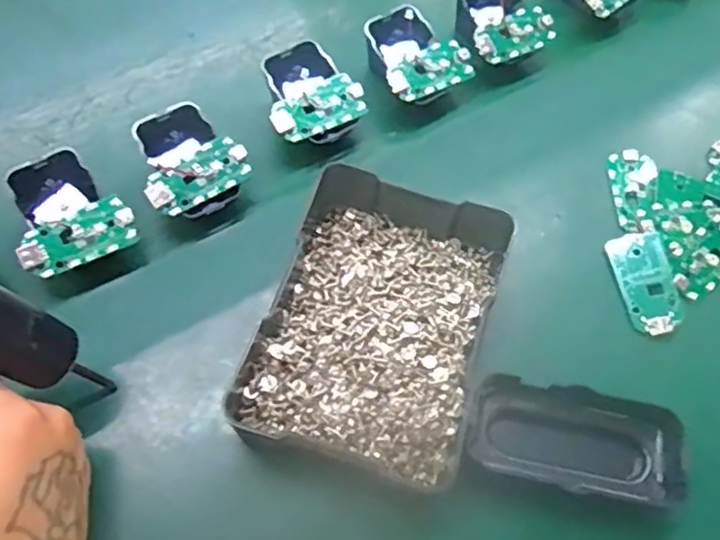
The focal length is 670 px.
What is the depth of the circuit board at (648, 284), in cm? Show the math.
Edges: (626, 233), (664, 335)
Physical size ≈ 6.6 cm
Size in the image = √((664 − 626)² + (335 − 233)²) = 109 px
Depth = focal length × physical size ÷ size in the image = 670 × 6.6 ÷ 109 = 40.6 cm
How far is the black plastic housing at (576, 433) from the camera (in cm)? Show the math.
Edges: (469, 426), (685, 472)
Physical size ≈ 11.7 cm
Size in the image = √((685 − 469)² + (472 − 426)²) = 221 px
Depth = focal length × physical size ÷ size in the image = 670 × 11.7 ÷ 221 = 35.5 cm
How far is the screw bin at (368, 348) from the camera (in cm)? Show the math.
Edges: (402, 187), (328, 457)
Physical size ≈ 15.5 cm
Size in the image = √((402 − 328)² + (457 − 187)²) = 280 px
Depth = focal length × physical size ÷ size in the image = 670 × 15.5 ÷ 280 = 37.1 cm
